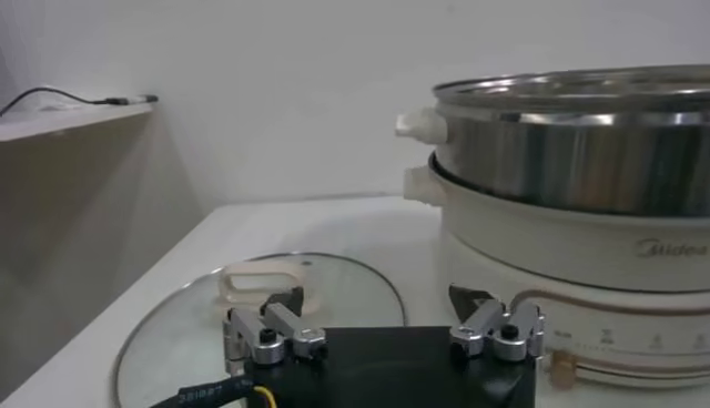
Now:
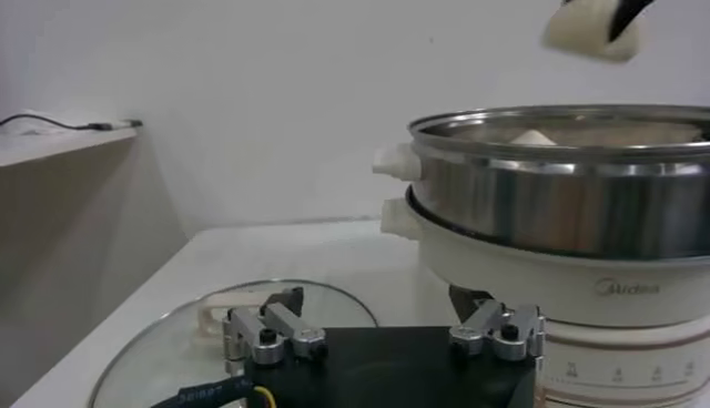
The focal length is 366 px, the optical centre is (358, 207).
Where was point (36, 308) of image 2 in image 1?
[60, 284]
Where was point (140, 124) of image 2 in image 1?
[155, 99]
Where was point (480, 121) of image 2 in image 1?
[506, 88]
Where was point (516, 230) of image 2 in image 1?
[548, 188]
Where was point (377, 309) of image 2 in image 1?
[399, 282]
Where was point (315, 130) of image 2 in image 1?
[331, 103]
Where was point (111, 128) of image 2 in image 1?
[127, 102]
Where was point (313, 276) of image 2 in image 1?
[334, 249]
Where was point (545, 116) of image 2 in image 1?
[574, 82]
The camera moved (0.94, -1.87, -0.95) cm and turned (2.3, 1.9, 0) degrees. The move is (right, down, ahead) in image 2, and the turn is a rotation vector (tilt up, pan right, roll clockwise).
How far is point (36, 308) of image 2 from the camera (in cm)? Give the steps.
Same point in image 1: (60, 284)
Lens distortion: small
Without the rotation = (60, 284) rotated by (-2.3, -1.9, 0) degrees = (36, 302)
Shift in y = 302 − 308 = -6 px, too small to triangulate
Depth by eye ≈ 79.8 cm
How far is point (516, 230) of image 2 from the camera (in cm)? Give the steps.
Same point in image 1: (548, 188)
Lens distortion: small
Without the rotation = (548, 188) rotated by (-2.3, -1.9, 0) degrees = (533, 203)
Shift in y = 203 − 230 = -27 px
Pixels from centre = 203 − 207 = -4 px
Depth = (focal length × move down − pixels from centre × move ahead) / shift = (366 × (-1.87) − (-4) × (-0.95)) / (-27) = (-684.42 − 3.8) / (-27) = -688.22 / (-27) = 25.5 cm
